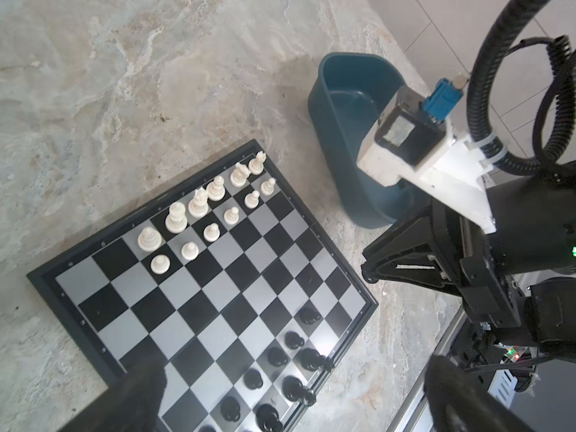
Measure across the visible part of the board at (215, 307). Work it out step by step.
Physical span ~ 24.8 cm
Edge pixels: (140, 206), (298, 419)
Span in the image = sqrt((298 - 140)**2 + (419 - 206)**2) = 265 px
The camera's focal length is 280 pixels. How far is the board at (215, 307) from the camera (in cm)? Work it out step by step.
Distance from the camera = focal length * physical span / span in the image = 280 * 24.8 / 265 = 26.2 cm
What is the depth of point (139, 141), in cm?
31.6
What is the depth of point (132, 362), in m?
0.235
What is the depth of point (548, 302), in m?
0.342
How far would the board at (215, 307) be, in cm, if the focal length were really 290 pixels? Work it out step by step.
Distance from the camera = focal length * physical span / span in the image = 290 * 24.8 / 265 = 27.1 cm
